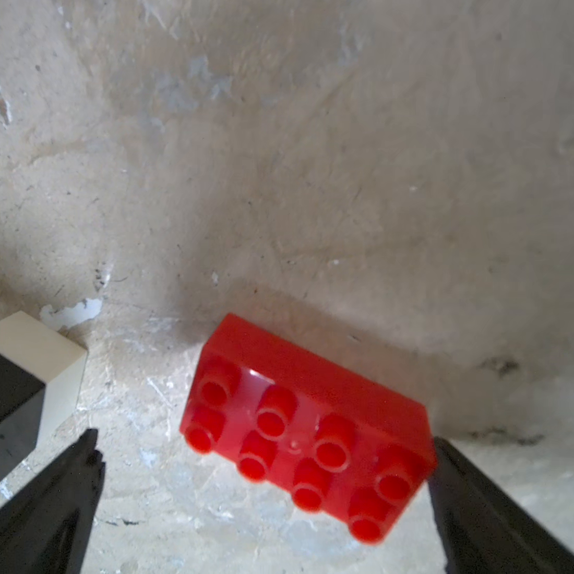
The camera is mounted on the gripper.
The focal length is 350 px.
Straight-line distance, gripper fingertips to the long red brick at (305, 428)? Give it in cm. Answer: Distance is 1.6 centimetres.
